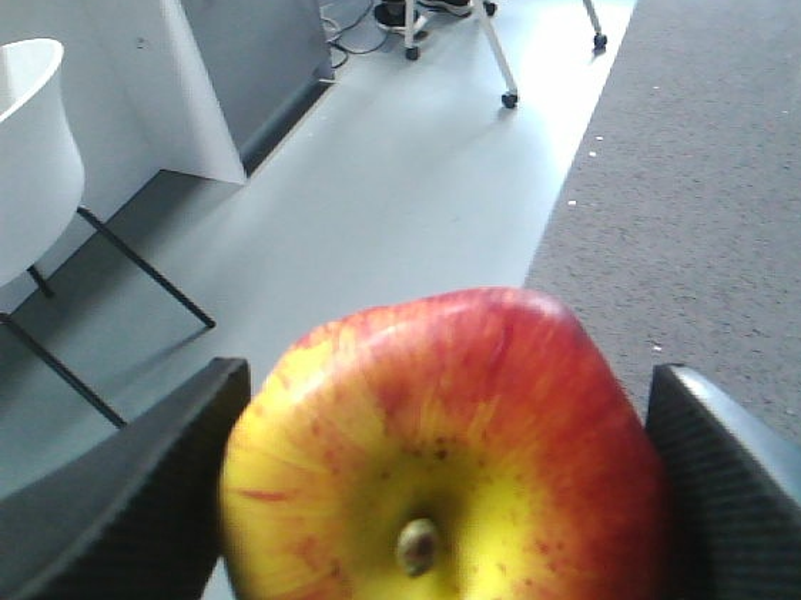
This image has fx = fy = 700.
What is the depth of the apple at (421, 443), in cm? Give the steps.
Actual span ≈ 6.0 cm
Edges: (228, 443), (650, 443)
Span in pixels = 650 - 228 = 422 px
Depth = focal length · actual span / span in pixels = 700 · 6.0 / 422 = 10.0 cm
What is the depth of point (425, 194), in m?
2.121
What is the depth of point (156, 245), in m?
2.059
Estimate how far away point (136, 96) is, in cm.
211.4
